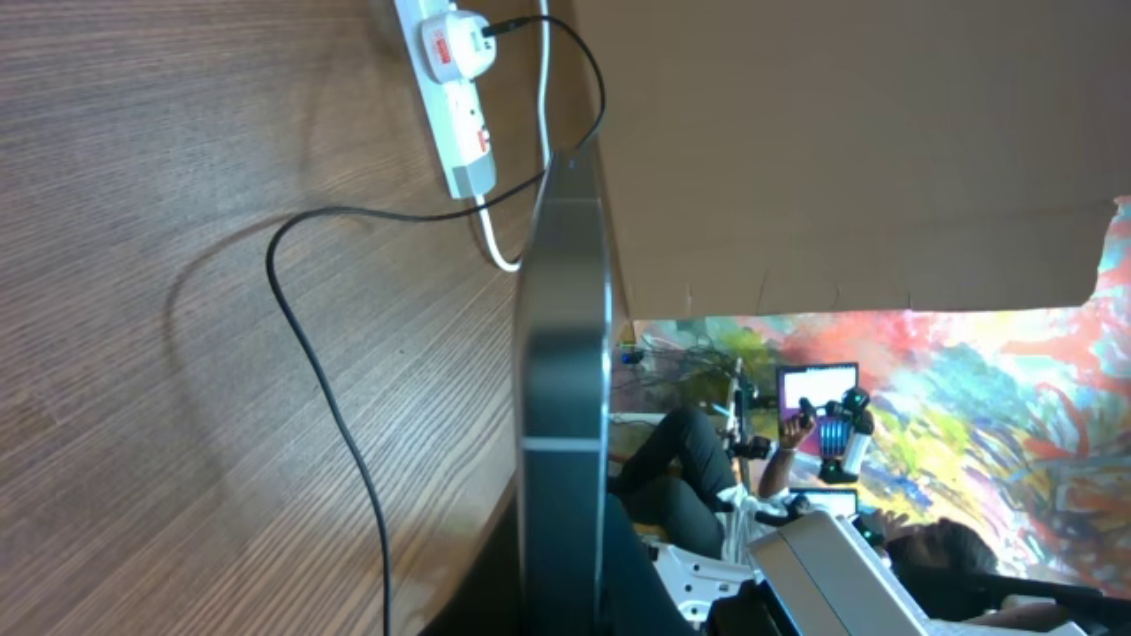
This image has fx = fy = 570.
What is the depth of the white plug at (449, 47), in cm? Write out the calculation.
Real size ~ 5.3 cm
Edge pixels: (426, 54), (489, 37)
Size in the image = sqrt((489 - 426)**2 + (54 - 37)**2) = 65 px
Depth = focal length * real size / size in the image = 570 * 5.3 / 65 = 46.5 cm
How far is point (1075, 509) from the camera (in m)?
2.427
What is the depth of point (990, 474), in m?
2.479
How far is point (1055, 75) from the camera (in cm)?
66.5
